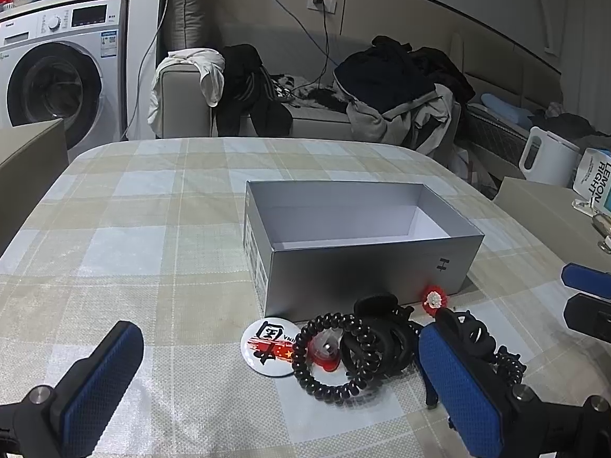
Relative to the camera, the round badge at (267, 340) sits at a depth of 20.0 cm.
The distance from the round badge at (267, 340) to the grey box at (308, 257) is 6.0 cm.
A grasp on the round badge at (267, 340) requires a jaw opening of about 3.3 cm.
